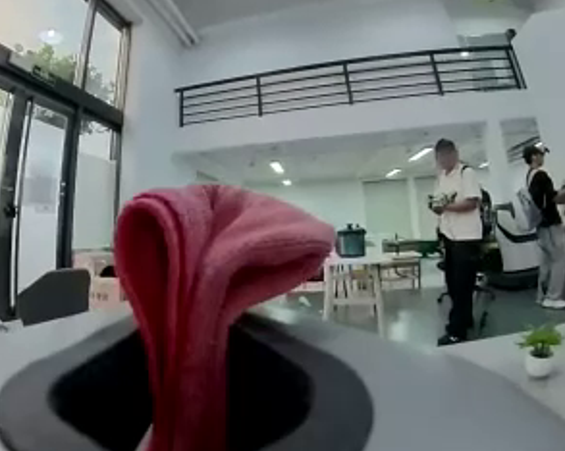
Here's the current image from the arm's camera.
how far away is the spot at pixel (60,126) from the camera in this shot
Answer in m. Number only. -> 2.52
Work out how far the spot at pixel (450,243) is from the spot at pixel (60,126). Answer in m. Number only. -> 4.18
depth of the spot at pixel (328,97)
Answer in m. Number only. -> 4.26
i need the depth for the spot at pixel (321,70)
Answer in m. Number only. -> 4.26
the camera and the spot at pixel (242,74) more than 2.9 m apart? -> yep
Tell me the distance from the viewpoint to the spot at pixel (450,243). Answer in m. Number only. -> 2.66
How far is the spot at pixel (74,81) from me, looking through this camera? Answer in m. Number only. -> 2.59
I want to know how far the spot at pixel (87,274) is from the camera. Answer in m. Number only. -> 1.37
